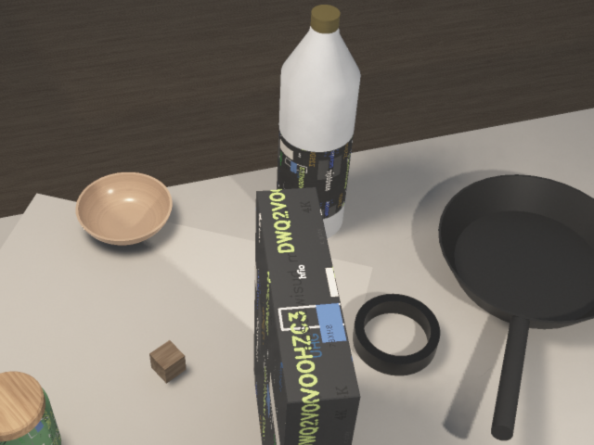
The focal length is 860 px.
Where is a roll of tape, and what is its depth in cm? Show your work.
Position in the image: (385, 359)
Endpoints: (353, 326), (437, 343)
Span in pixels = sqrt((437 - 353)**2 + (343 - 326)**2) = 86 px
Real span ~ 9.6 cm
Depth = focal length * real span / span in pixels = 860 * 9.6 / 86 = 96.0 cm
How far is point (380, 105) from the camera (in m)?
2.561
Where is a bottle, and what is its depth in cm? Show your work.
Position in the image: (318, 116)
Endpoints: (279, 115), (354, 124)
Span in pixels = sqrt((354 - 279)**2 + (124 - 115)**2) = 76 px
Real span ~ 8.5 cm
Depth = focal length * real span / span in pixels = 860 * 8.5 / 76 = 96.2 cm
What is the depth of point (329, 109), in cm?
93.8
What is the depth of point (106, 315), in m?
1.004
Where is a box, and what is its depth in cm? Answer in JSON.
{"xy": [300, 327], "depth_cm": 65.0}
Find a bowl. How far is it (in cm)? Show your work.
Position in the image: (123, 208)
Endpoints: (75, 208), (171, 208)
Span in pixels = 171 - 75 = 96 px
Real span ~ 11.8 cm
Depth = focal length * real span / span in pixels = 860 * 11.8 / 96 = 105.7 cm
